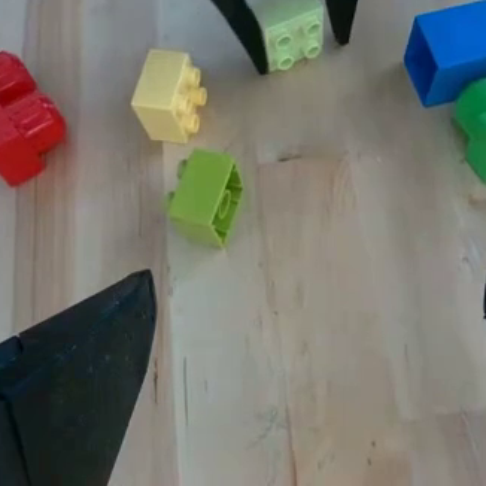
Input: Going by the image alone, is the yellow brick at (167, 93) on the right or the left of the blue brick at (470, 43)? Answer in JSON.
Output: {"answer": "left"}
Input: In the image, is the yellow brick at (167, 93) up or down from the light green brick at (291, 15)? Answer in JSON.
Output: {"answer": "down"}
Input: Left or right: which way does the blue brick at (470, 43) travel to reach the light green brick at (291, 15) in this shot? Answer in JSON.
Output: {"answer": "left"}
